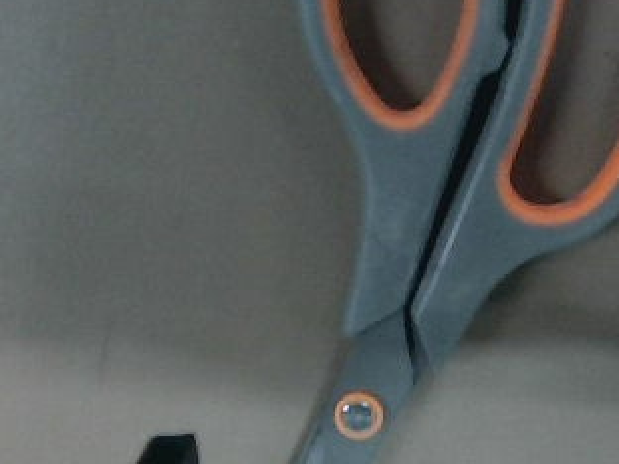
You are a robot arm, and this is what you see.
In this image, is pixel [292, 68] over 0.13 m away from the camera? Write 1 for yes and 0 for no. 1
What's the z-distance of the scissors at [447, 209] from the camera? 0.186 m.
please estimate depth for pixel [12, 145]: 0.198 m.
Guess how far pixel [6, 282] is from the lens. 0.205 m.
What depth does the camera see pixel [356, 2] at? 0.182 m.
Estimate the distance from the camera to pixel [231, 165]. 0.193 m.
